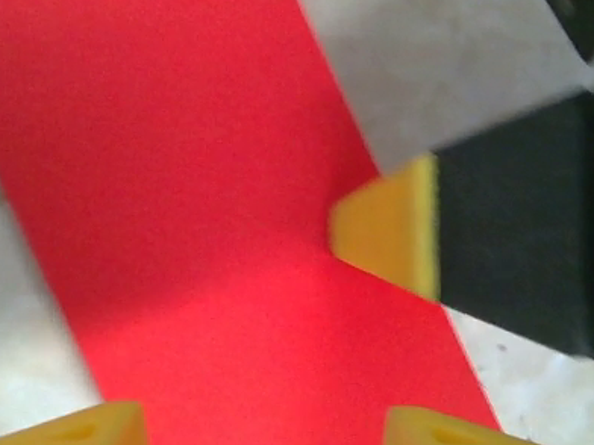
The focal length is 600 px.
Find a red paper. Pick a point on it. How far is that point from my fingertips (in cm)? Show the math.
Where the fingertips would meet: pixel (266, 432), depth ≈ 9.4 cm
Red paper: pixel (141, 74), depth ≈ 17.3 cm
Ahead = object depth - fingertip depth = 17.3 - 9.4 = 7.9 cm
Right of the fingertips ≈ -3.5 cm
Down from the fingertips ≈ -7.5 cm
Distance = √(ahead² + right² + down²) = √(7.9² + (-3.5)² + (-7.5)²) = 11.4 cm
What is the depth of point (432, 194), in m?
0.140
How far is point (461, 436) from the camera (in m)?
0.079
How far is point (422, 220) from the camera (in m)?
0.140
